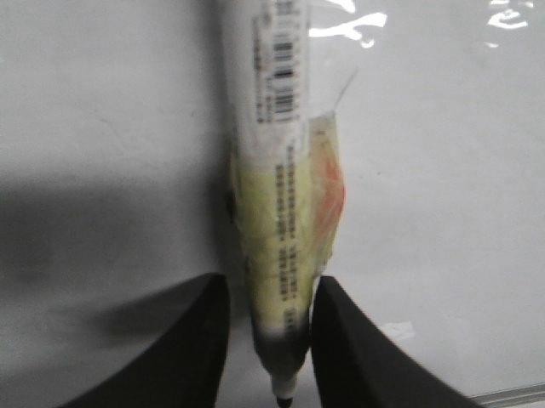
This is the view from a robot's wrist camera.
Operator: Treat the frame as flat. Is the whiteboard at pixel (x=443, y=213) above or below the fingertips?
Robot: above
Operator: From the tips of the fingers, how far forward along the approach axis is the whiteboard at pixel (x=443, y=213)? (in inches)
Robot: approx. 0.7 in
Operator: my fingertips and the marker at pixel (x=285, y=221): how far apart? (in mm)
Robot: approx. 39 mm
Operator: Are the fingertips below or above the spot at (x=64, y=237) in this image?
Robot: below
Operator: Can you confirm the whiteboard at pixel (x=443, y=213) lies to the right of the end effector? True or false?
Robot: true
